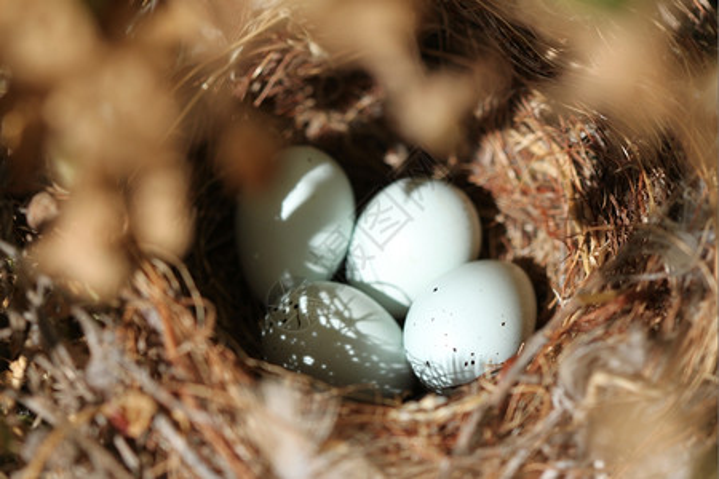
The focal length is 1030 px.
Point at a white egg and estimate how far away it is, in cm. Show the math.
Location: (296, 221)
Endpoints: (256, 294), (329, 157)
Apparent size = sqrt((329 - 256)^2 + (294 - 157)^2) = 155 px
Actual size: about 1.8 cm
Distance = focal length * actual size / apparent size = 1030 * 1.8 / 155 = 12.0 cm
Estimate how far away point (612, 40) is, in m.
0.101
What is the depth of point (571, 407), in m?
0.092
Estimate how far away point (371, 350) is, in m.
0.111
